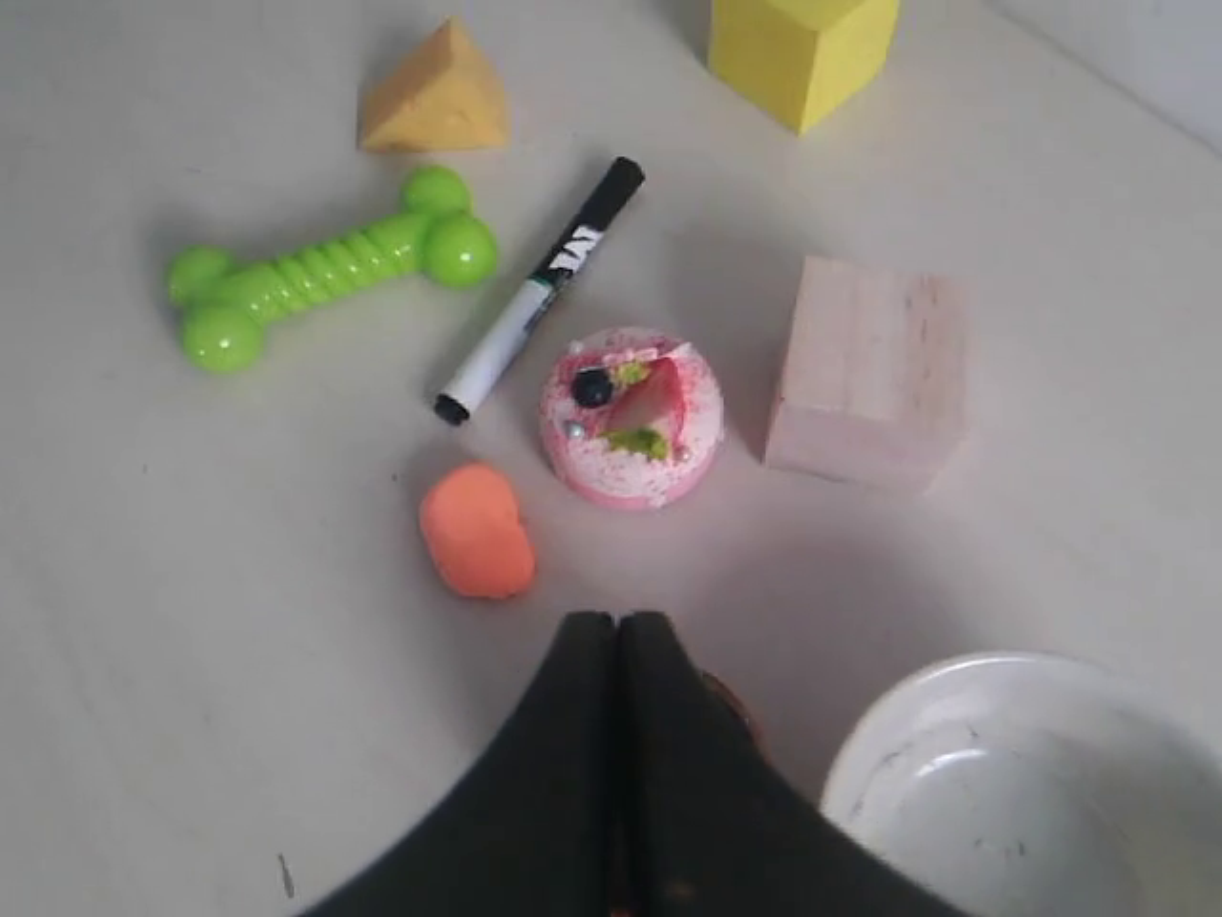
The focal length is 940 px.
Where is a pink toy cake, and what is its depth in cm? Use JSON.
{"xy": [631, 411], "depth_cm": 32.7}
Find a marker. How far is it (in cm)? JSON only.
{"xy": [579, 239], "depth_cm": 40.4}
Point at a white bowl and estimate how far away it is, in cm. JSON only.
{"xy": [1020, 784], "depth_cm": 30.2}
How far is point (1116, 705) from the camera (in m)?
0.277
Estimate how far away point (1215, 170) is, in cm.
42.5
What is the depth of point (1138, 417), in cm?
37.1
